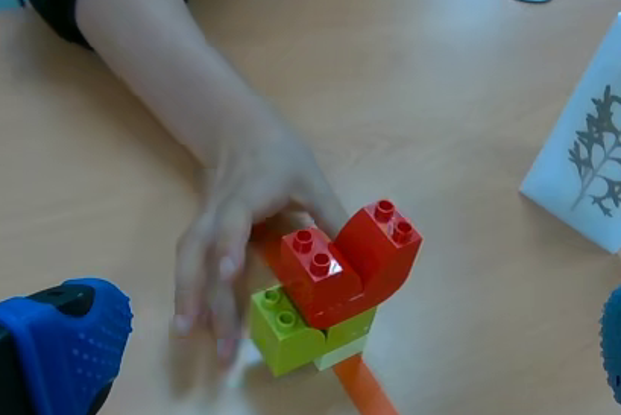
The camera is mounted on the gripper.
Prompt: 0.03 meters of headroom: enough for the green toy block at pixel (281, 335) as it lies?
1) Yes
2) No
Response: 2)

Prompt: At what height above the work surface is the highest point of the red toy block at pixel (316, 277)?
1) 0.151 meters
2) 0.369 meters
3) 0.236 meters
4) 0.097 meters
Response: 4)

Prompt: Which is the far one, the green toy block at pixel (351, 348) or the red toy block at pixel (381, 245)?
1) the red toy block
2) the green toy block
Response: 2)

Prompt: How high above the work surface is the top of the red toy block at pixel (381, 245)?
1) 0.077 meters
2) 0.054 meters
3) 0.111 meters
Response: 3)

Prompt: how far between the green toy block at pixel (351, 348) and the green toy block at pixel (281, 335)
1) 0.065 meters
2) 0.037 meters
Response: 1)

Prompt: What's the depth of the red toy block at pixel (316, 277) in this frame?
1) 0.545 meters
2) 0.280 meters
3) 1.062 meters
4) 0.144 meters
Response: 2)

